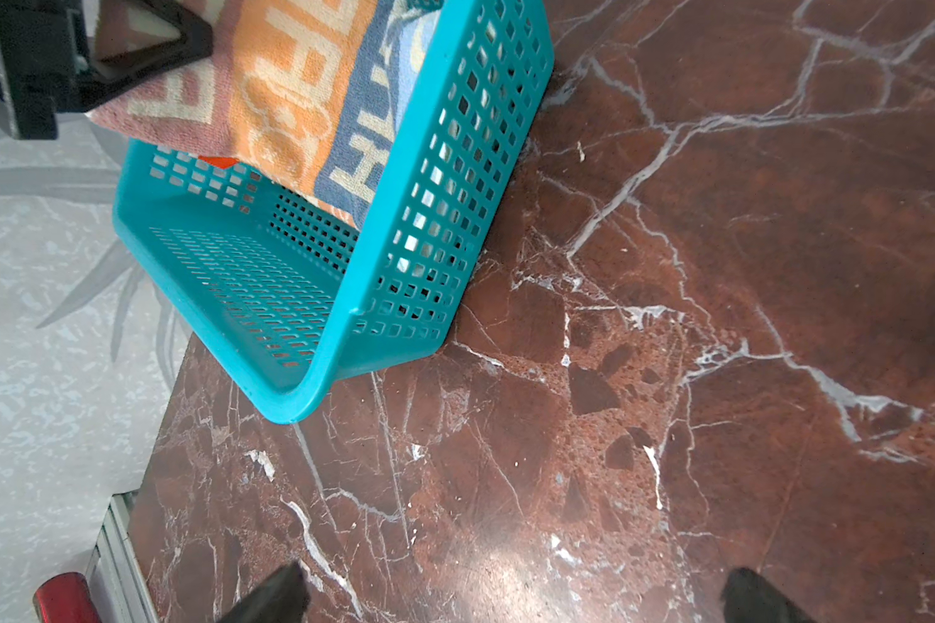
A vertical line starts at the photo's centre and slides sideways. To cross the teal basket at x=312, y=302 before reaching a side edge, which way should it slide, left or right?
Answer:
left
In normalised coordinates running from -1 at the right edge to +1 at the left edge, is the cloth at x=295, y=98's horizontal coordinate negative or positive?
Answer:
positive
